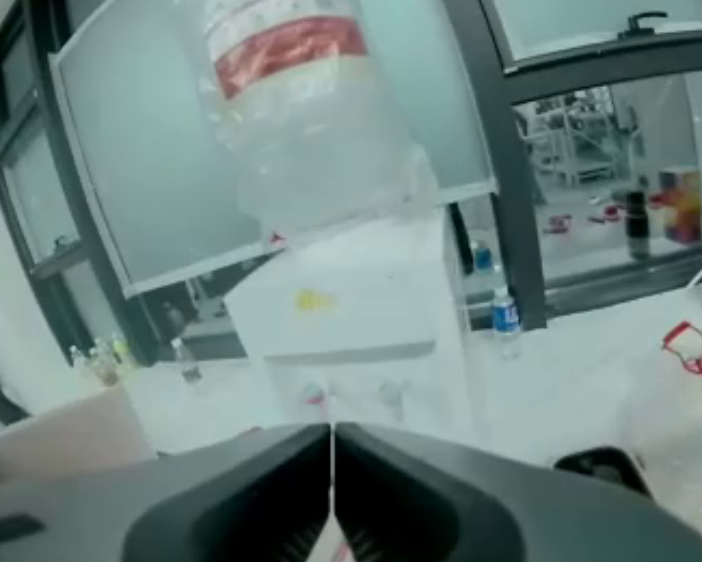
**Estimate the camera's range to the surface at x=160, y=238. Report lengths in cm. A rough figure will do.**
I'd estimate 121 centimeters.

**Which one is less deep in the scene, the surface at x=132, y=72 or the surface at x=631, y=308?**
The surface at x=631, y=308 is closer to the camera.

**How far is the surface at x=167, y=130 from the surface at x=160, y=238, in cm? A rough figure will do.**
Somewhere around 44 centimeters.

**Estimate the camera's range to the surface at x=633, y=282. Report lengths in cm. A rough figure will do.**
Roughly 83 centimeters from the viewpoint.

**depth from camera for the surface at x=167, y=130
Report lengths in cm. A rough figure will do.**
About 102 centimeters.

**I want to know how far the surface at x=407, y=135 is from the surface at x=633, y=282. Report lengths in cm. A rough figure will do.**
About 92 centimeters, straight-line.

